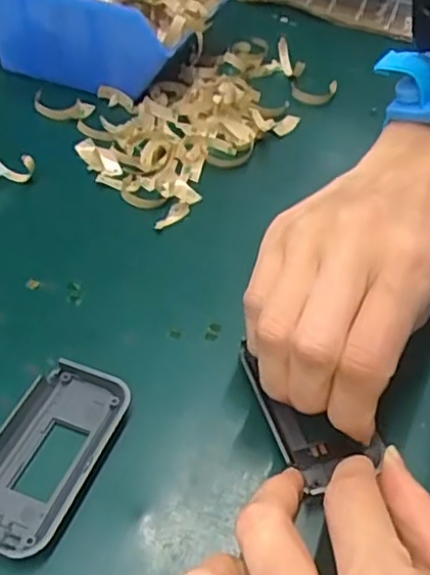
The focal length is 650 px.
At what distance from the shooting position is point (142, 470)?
24.1 centimetres

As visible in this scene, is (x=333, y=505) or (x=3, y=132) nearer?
(x=333, y=505)

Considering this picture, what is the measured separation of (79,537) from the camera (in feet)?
0.729

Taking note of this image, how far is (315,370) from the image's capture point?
0.216 m

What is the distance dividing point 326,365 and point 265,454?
5.6cm

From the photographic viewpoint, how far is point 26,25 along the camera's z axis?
409 mm

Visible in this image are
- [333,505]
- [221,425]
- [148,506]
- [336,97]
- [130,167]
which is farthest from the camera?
[336,97]

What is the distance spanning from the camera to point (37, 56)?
1.386 ft

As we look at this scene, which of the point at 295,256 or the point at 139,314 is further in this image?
the point at 139,314

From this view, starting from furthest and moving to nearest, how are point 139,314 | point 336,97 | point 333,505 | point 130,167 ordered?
point 336,97
point 130,167
point 139,314
point 333,505

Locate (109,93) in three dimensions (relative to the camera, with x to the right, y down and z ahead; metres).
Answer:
(-0.066, -0.123, 0.416)

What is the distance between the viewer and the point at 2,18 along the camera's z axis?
16.31 inches

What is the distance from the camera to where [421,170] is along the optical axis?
0.261 meters

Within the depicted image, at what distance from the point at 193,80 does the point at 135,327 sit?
216 mm

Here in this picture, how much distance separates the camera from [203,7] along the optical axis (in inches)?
16.46

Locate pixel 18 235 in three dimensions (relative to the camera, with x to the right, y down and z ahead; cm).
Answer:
(-9.8, -2.6, 33.0)

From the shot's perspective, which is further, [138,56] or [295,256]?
[138,56]

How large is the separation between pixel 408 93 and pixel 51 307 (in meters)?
0.183

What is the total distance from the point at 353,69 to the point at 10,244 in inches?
11.43

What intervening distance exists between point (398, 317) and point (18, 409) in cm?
14.7

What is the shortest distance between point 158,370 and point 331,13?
390mm

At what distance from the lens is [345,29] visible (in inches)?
20.38

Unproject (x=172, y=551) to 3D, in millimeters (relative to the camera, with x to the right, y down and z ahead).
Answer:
(-15, 91, 221)
